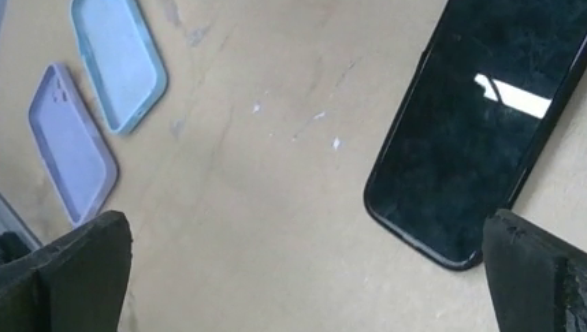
What's the distance to the surface at 52,74 from the camera position? Roughly is fine. 57 cm
What's the range from the camera to the surface at 314,271? Roughly is fine. 36 cm
Where along the depth axis is the surface at 56,92, counting from the camera? Roughly is fine. 57 cm
Is the surface at 471,320 in excess of 70 cm from the lens? (yes/no) no
What distance separates the surface at 531,149 from the camera? Roughly is fine. 27 cm
